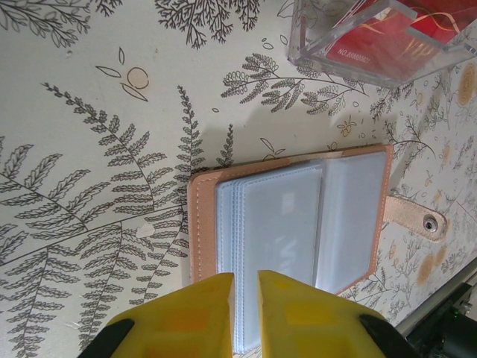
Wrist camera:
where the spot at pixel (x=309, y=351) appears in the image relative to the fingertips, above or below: below
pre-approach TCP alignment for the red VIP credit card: 2.7 inches to the right, 2.7 inches up
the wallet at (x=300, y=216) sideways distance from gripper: 1.2 inches to the right
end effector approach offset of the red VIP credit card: 3.5 inches
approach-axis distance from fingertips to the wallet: 2.4 inches
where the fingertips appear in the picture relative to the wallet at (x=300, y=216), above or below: below
